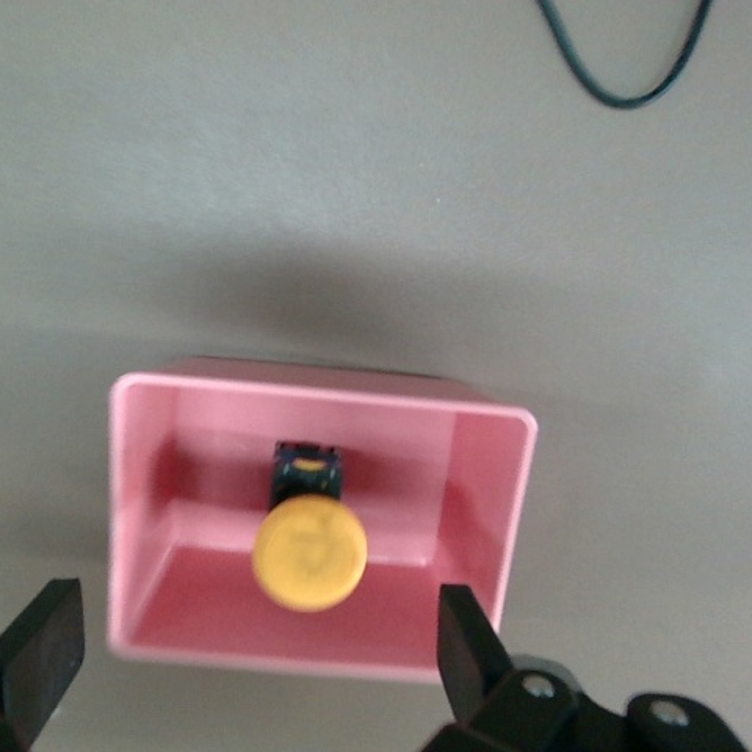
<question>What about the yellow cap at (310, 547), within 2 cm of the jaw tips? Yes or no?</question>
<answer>no</answer>
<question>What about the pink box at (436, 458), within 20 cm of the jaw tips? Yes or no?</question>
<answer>yes</answer>
